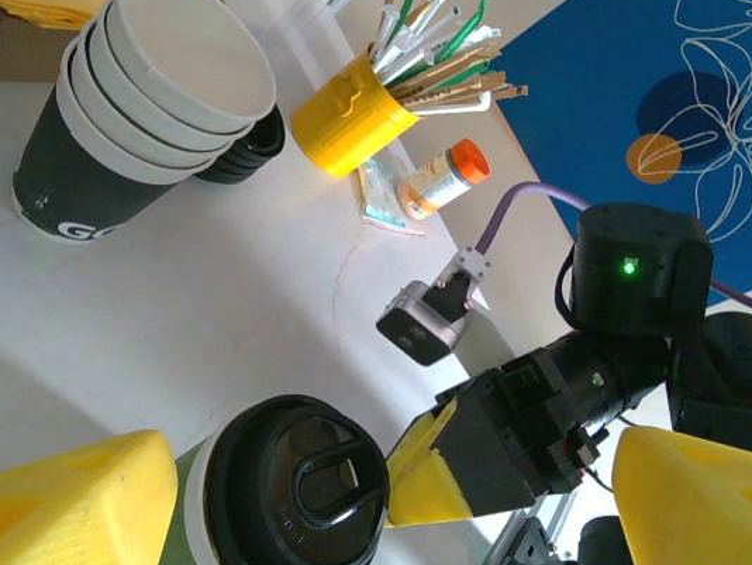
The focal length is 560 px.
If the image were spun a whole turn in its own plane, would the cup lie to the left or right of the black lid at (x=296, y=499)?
left
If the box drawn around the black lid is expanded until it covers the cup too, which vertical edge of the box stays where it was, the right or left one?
right
